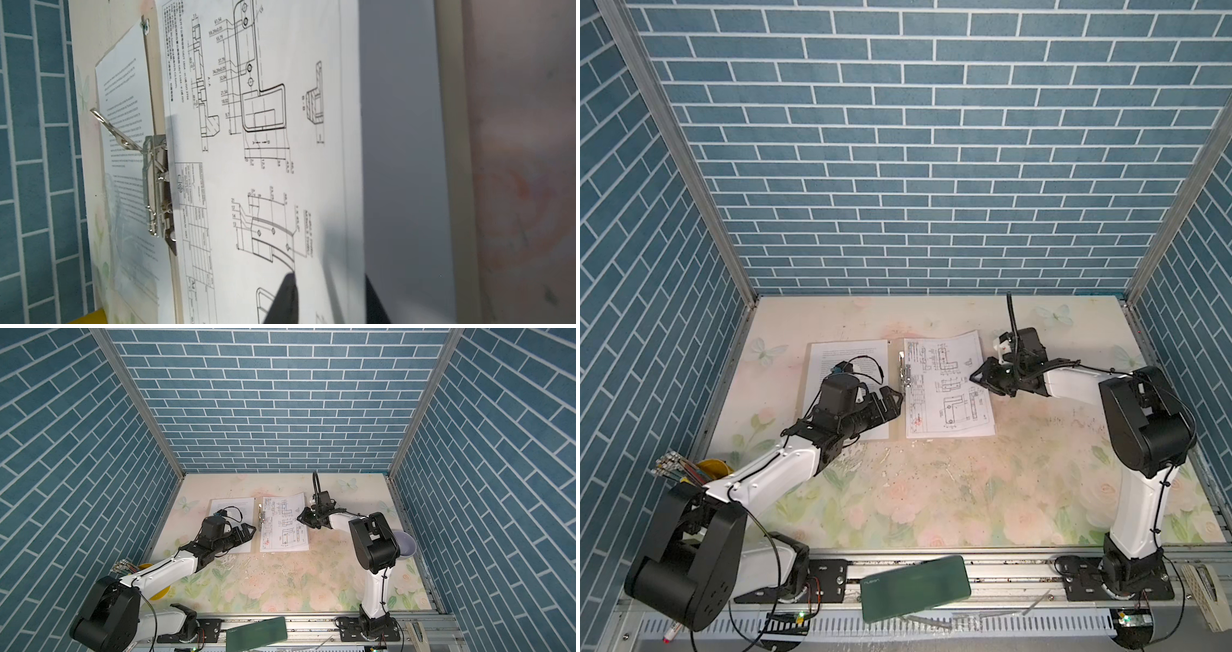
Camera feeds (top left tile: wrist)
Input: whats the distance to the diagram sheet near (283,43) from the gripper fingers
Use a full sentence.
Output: Measured from the fingertips, the diagram sheet near (283,43) is 9.6 centimetres away.
